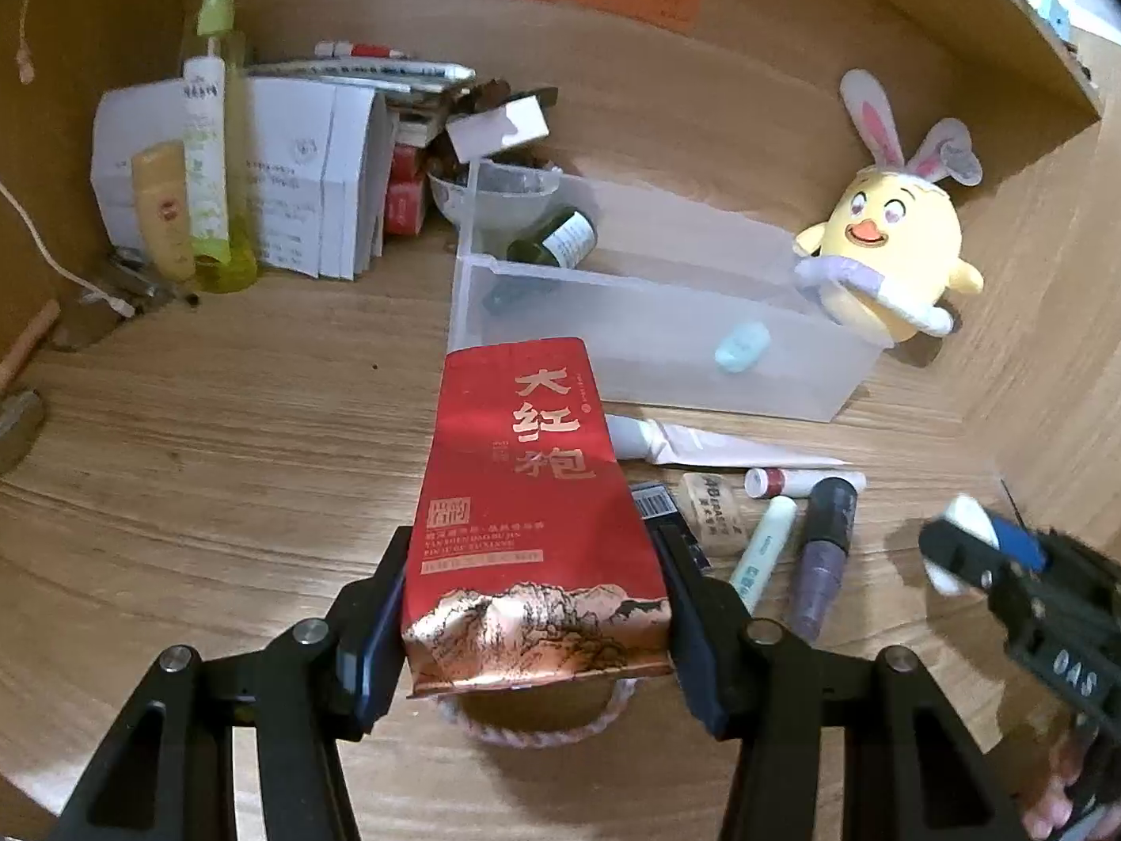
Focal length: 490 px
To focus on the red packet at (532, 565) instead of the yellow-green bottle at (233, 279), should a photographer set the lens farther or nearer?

Nearer

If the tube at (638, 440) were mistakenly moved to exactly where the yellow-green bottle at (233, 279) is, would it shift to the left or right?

Left

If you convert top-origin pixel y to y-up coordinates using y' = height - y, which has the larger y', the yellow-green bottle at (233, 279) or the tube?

The yellow-green bottle

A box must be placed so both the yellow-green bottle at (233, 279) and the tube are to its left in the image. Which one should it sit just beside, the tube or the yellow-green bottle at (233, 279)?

The tube

